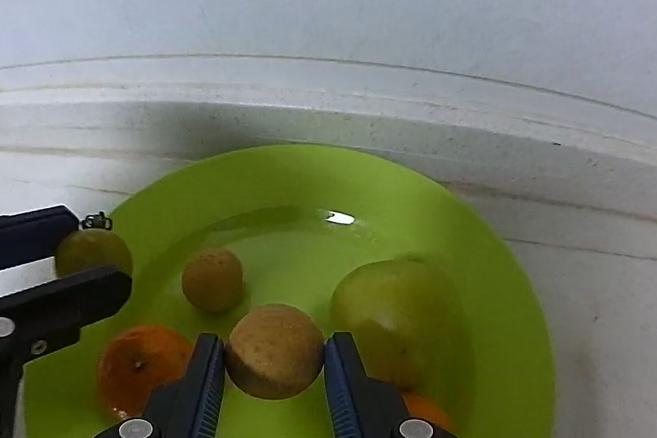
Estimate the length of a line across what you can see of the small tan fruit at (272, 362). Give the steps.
Real span ≈ 2.6 cm
Edges: (266, 398), (284, 305)
Span in the image = √((284 - 266)² + (398 - 305)²) = 95 px
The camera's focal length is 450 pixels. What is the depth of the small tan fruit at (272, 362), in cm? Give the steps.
Distance = focal length × real span / span in the image = 450 × 2.6 / 95 = 12.3 cm
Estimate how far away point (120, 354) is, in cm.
14.7
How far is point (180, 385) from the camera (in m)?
0.093
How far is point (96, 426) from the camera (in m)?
0.156
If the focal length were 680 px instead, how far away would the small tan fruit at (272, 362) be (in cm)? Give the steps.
Distance = focal length × real span / span in the image = 680 × 2.6 / 95 = 18.6 cm
